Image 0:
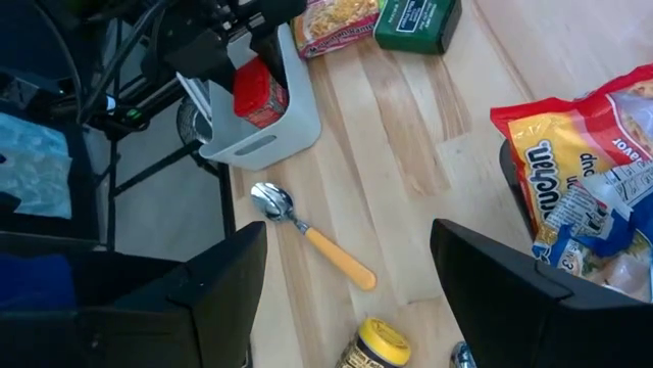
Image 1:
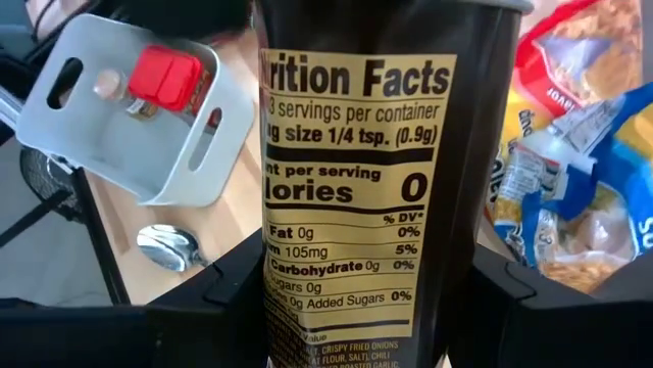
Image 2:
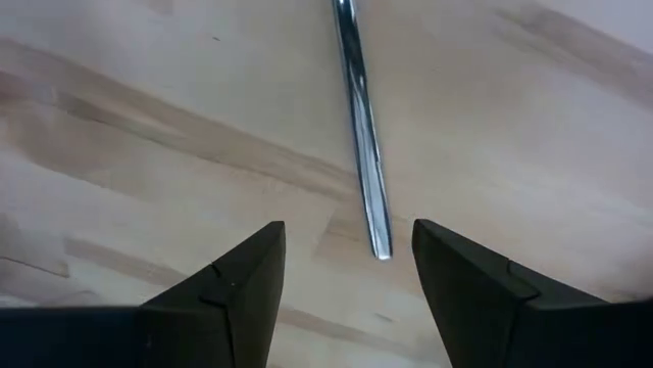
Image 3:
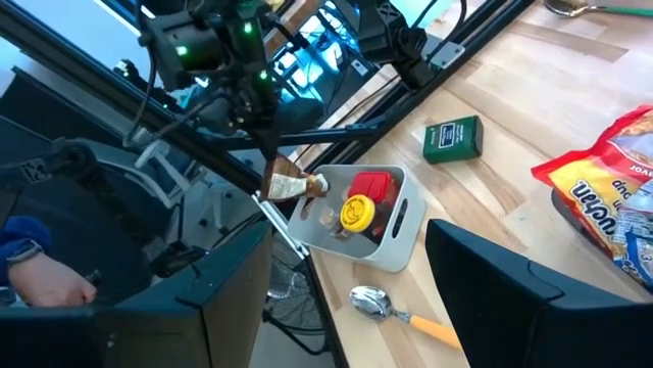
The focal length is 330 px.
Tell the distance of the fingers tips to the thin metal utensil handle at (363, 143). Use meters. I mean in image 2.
0.037 metres
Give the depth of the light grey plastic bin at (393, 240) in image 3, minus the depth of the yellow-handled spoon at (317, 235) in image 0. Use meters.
0.063 metres
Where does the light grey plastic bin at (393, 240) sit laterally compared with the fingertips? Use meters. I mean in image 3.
right by 0.080 metres
